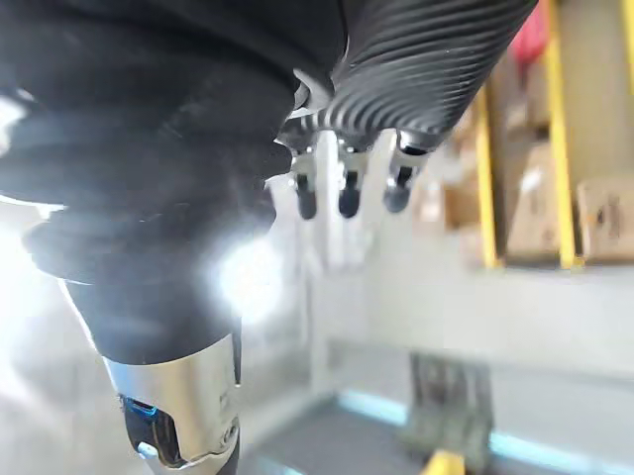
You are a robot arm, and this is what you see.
### The spot at pixel (141,270) is less than 30 mm from camera, true?
[A] No [B] Yes
[A] No

### What's the depth to the spot at pixel (362,69)?
[A] 72 mm [B] 49 mm
[A] 72 mm

### camera to the spot at pixel (136,45) longer than camera to the spot at pixel (224,206)?
[A] Yes [B] No
[B] No

### Find the depth of the spot at pixel (149,404).
[A] 51 mm [B] 127 mm [C] 32 mm [D] 80 mm
[D] 80 mm

### What depth does the camera see the spot at pixel (77,151) at?
[A] 178 mm [B] 27 mm [C] 95 mm [D] 51 mm
[D] 51 mm

### Tell me the distance from the camera to the spot at pixel (184,219).
[A] 44 mm [B] 63 mm
[B] 63 mm

### How far is the spot at pixel (184,219) from the spot at pixel (136,45)?
[A] 31 mm [B] 52 mm
[A] 31 mm

